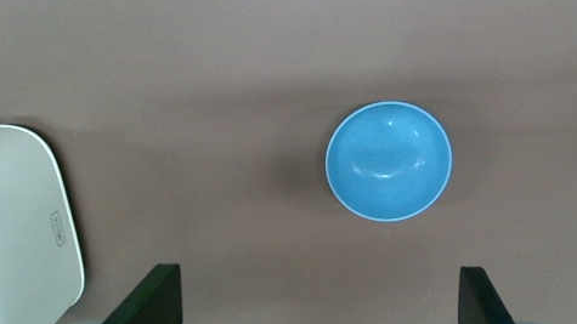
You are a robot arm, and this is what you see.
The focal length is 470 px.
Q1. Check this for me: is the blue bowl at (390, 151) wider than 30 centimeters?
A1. no

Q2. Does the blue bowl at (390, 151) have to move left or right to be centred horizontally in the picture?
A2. left

